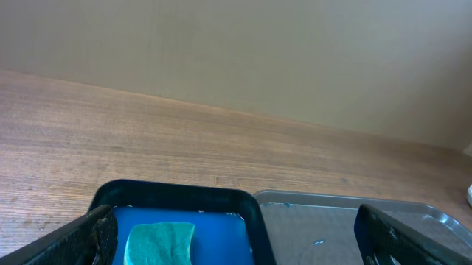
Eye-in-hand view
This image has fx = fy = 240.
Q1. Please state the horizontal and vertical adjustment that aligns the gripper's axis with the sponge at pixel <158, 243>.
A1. Left 74 mm, down 124 mm.

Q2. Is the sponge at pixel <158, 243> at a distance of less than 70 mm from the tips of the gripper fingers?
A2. No.

